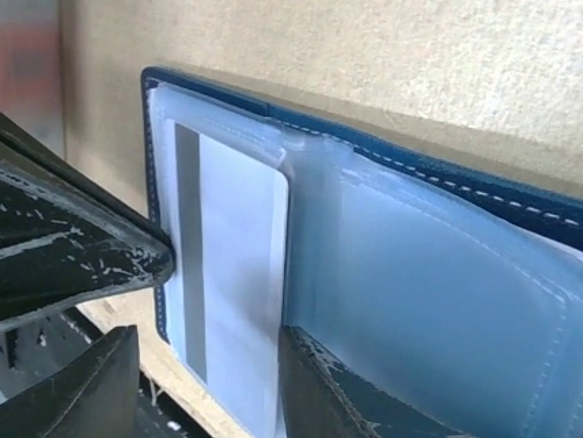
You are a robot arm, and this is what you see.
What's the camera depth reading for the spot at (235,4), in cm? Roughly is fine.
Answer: 15
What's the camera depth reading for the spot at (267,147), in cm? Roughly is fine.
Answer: 15
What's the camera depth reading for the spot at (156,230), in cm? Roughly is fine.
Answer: 18
